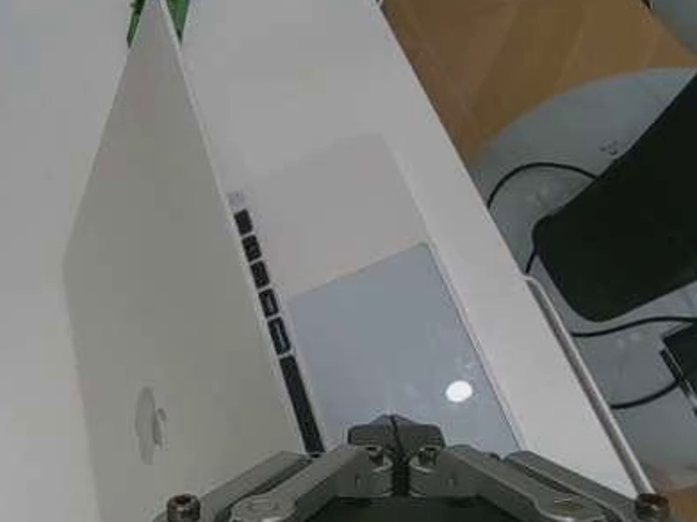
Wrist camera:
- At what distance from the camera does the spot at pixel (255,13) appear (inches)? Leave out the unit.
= 19.5
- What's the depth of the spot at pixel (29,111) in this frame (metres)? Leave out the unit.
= 0.507
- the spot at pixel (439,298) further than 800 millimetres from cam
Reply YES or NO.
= NO
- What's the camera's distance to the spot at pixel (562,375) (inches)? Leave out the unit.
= 13.3
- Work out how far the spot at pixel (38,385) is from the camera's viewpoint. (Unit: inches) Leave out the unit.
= 15.8
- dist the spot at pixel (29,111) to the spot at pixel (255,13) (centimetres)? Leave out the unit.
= 17.8
